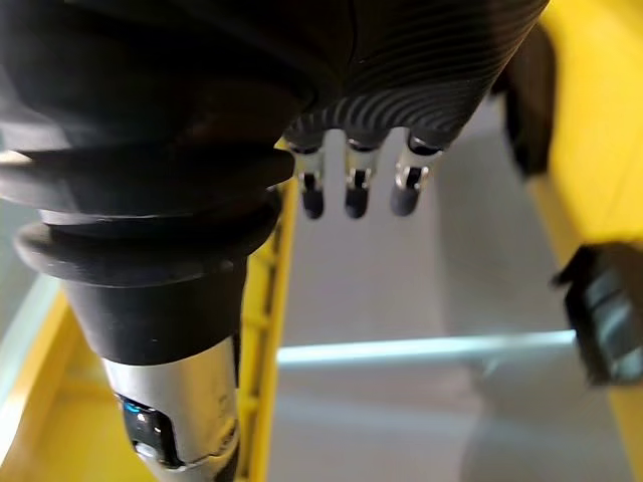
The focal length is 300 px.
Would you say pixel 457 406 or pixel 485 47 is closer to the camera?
pixel 485 47

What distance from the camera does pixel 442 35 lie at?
0.07 m

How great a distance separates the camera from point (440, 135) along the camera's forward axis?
107 mm

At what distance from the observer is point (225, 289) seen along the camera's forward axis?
68mm

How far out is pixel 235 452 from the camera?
9.8 centimetres

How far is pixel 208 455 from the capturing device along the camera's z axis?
0.294 feet

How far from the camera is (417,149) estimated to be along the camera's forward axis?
0.14 meters

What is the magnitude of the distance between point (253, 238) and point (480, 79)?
75 mm

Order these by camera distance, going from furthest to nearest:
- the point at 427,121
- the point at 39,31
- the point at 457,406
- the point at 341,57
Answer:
1. the point at 457,406
2. the point at 427,121
3. the point at 341,57
4. the point at 39,31

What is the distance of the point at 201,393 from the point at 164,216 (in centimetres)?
5.0

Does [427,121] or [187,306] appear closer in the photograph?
[187,306]

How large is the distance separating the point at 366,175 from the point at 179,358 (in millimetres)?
133

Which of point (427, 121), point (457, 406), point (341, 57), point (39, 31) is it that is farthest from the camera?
point (457, 406)

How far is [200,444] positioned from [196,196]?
0.07 meters

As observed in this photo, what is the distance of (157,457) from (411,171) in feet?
0.51

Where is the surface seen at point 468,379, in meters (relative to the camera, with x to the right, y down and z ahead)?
(0.418, 0.340, 0.825)

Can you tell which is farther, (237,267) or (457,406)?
(457,406)

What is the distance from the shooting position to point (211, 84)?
47 millimetres

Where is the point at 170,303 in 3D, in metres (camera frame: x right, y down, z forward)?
(-0.030, 0.010, 0.063)

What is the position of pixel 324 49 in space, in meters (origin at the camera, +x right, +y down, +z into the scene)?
(0.002, -0.036, 0.054)

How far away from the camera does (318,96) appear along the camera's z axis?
6.4 centimetres

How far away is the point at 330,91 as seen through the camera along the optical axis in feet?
0.21

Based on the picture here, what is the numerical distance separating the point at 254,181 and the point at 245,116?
0.037 ft
